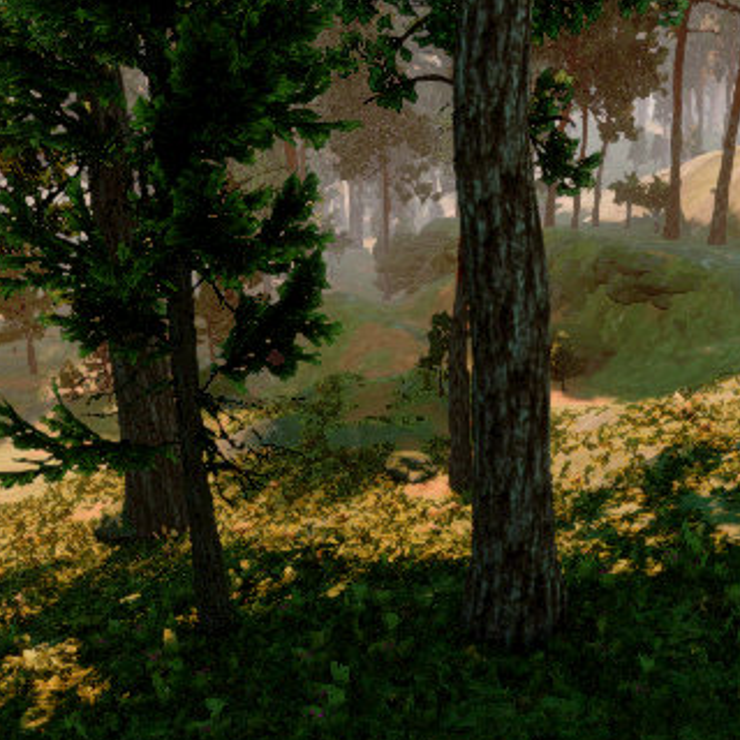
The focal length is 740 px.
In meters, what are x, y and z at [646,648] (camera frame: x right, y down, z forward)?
(3.13, 3.12, 8.23)

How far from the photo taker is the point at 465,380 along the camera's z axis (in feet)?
69.6

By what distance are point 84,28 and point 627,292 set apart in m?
41.4

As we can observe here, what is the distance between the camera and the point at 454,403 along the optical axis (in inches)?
841

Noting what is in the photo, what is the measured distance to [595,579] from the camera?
32.4ft

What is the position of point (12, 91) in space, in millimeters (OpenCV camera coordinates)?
(-4366, -3445, 9303)

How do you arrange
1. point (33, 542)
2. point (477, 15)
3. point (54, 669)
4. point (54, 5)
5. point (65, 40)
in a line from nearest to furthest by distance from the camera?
point (477, 15), point (54, 5), point (65, 40), point (54, 669), point (33, 542)

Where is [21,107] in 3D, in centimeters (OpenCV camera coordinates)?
(-435, -332, 953)

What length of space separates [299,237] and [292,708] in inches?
243

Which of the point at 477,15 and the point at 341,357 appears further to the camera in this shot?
the point at 341,357

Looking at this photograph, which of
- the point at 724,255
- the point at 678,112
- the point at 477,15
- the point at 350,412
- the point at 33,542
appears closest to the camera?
the point at 477,15

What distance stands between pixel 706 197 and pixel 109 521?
60.8 m

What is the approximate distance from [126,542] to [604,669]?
63.2ft

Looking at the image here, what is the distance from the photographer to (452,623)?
31.8 feet

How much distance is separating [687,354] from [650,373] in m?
2.30

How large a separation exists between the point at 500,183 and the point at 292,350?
4.35 meters

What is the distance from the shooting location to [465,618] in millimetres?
9335

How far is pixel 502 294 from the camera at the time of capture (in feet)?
26.1

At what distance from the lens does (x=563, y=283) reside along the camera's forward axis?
52.2 meters

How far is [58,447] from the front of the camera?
930 cm

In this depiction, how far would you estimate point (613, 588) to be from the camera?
969 centimetres

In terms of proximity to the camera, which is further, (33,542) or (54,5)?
(33,542)
